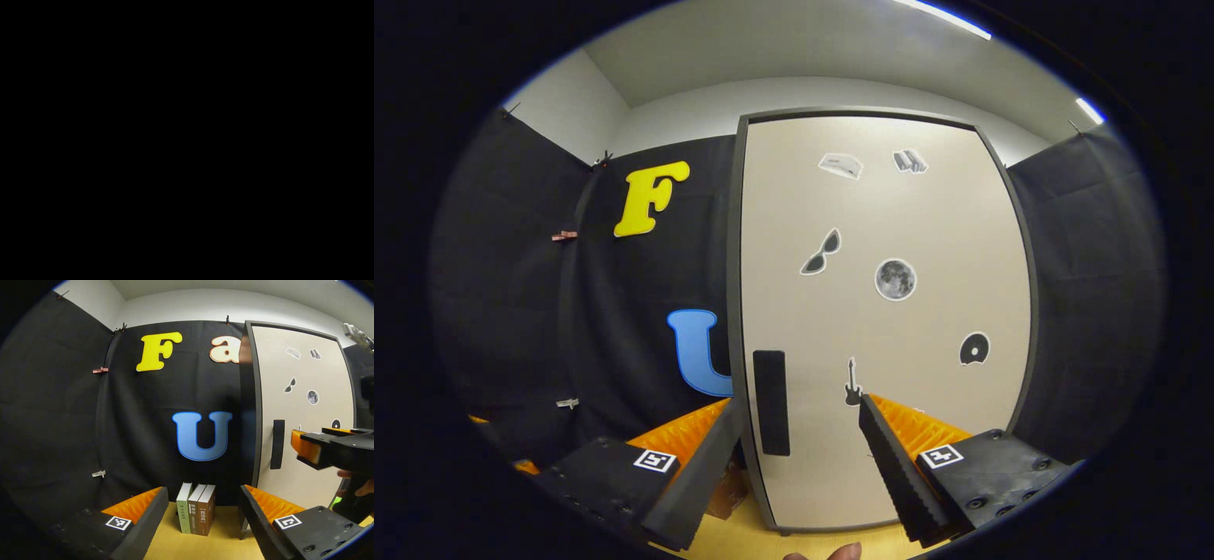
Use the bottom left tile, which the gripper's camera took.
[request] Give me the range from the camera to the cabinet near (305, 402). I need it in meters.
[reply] 0.314 m
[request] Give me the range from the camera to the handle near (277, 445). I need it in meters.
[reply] 0.315 m
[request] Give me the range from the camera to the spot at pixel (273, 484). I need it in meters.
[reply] 0.351 m
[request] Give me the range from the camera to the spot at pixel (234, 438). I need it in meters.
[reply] 0.792 m
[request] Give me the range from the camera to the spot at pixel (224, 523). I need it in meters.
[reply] 0.566 m
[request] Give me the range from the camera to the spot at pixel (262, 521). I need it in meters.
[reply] 0.068 m
